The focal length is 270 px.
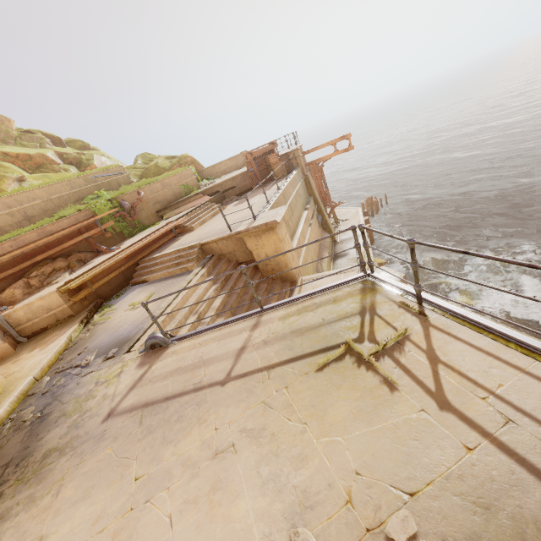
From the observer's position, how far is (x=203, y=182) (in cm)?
2017

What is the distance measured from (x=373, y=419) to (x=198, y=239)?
9.11 metres

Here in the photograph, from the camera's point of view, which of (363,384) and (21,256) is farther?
(21,256)

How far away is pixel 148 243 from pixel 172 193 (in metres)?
5.53

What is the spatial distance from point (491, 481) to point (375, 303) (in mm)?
2439

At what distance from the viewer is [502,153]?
30.2m

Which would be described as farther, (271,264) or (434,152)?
(434,152)

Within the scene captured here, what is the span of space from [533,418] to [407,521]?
1352mm

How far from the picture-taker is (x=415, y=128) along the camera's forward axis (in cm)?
6825

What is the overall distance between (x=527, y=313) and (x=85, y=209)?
1943cm

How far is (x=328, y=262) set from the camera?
53.9 feet

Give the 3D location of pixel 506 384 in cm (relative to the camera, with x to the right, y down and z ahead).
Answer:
(222, 107, 254)

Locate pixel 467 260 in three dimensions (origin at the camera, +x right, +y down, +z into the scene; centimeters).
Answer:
(1172, -58, 1612)

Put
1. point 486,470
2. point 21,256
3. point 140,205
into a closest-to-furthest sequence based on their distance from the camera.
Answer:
point 486,470 → point 21,256 → point 140,205

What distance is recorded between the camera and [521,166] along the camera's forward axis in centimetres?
2527

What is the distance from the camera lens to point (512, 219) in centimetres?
1852

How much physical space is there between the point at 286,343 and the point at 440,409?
6.99ft

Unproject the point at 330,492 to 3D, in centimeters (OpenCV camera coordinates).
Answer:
(52, 190, 232)

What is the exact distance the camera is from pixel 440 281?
1488cm

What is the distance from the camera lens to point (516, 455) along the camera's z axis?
208 centimetres

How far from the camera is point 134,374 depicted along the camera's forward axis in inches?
197

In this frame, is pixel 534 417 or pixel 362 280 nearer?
pixel 534 417

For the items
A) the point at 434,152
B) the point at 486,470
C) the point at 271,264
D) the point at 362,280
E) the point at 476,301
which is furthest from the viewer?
the point at 434,152
